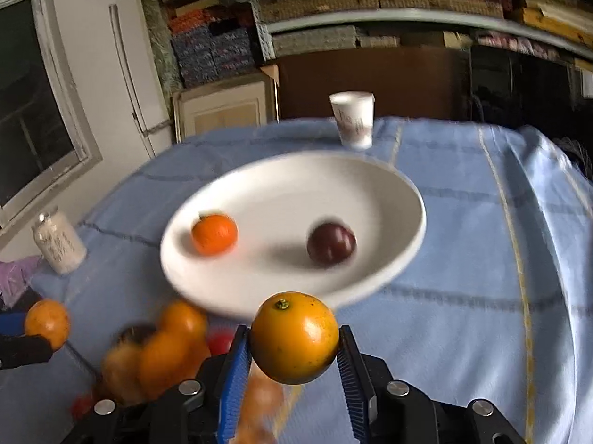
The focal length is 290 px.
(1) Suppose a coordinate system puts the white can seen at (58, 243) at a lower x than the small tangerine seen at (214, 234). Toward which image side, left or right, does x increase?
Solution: right
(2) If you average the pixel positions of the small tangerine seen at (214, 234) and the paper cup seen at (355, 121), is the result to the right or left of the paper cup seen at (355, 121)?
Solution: left
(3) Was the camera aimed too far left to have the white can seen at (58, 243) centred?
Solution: no
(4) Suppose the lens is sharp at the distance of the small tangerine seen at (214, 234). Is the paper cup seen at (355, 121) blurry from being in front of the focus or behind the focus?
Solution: behind the focus
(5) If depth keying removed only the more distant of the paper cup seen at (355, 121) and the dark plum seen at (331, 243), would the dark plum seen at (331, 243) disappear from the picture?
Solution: no
